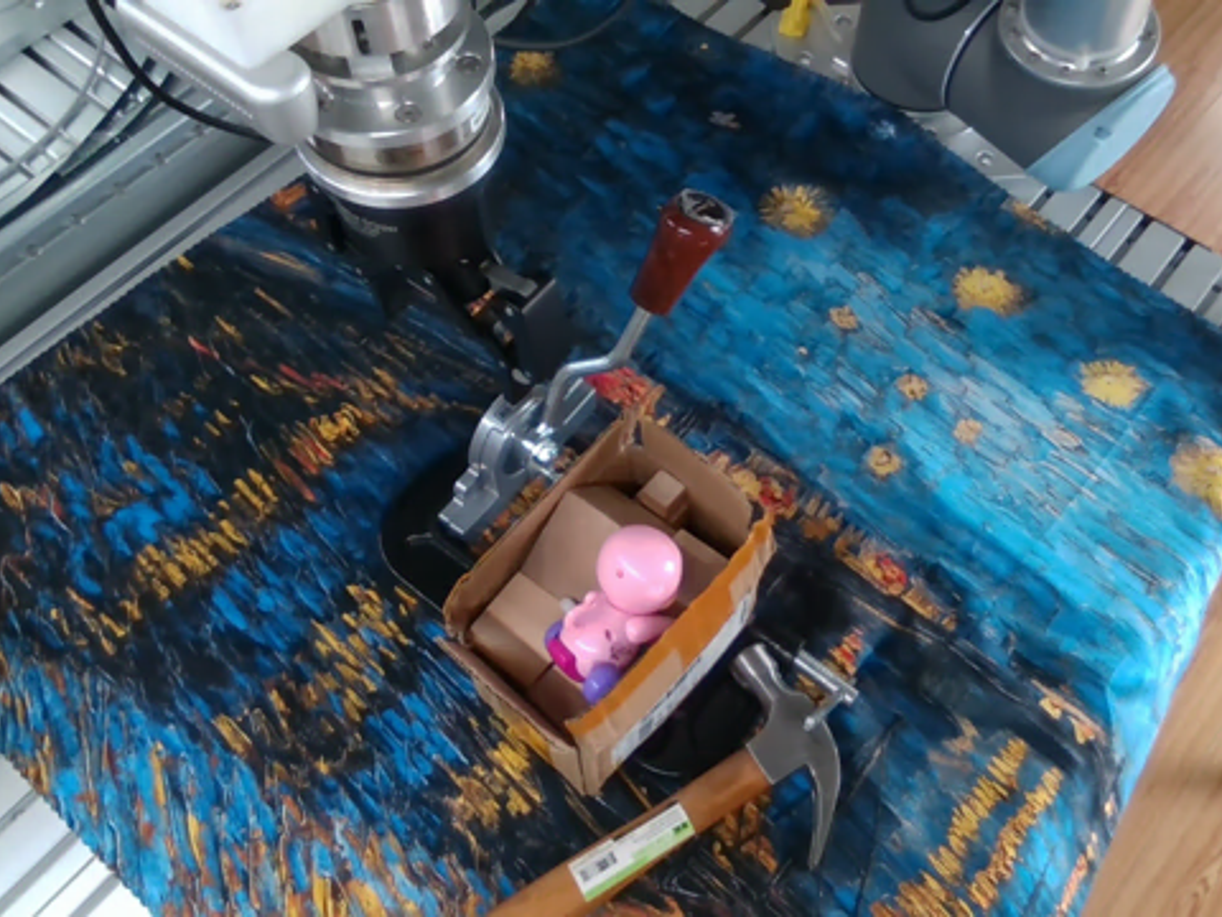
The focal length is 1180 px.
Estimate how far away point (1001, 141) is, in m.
0.92
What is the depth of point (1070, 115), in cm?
85.6
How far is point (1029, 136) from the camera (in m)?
0.89
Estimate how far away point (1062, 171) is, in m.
0.88
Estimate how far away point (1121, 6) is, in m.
0.78
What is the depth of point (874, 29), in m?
0.95
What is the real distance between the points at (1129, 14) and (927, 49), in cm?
17.6
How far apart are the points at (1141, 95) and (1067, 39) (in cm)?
7.8
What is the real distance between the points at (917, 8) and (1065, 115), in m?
0.15
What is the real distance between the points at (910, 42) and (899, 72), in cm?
3.6
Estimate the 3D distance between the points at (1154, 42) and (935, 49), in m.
0.16
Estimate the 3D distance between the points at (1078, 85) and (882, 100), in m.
0.20
